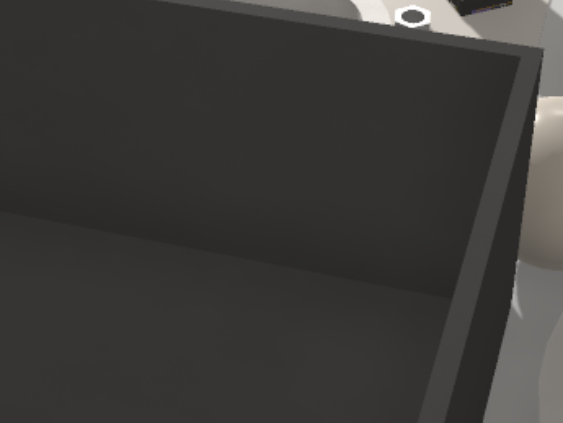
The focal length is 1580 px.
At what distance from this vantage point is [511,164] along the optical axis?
48.5 centimetres

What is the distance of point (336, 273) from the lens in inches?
24.20

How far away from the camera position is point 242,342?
1.936ft

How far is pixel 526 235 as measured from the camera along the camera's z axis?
587 mm

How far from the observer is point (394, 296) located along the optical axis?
608mm

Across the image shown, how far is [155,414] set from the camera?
56.4cm
